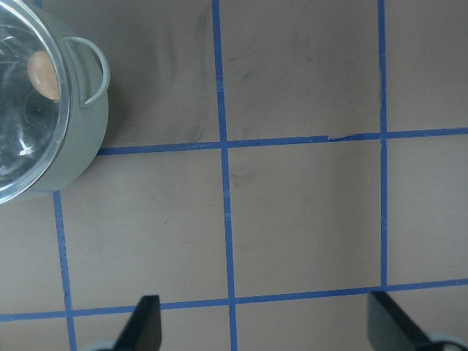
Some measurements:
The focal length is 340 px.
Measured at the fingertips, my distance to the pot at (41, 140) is three hundred ninety-three millimetres.
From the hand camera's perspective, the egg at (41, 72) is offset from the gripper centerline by one hundred fifty-six millimetres up.
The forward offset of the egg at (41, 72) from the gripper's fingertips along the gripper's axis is two hundred forty-six millimetres.
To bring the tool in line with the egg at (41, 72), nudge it left.
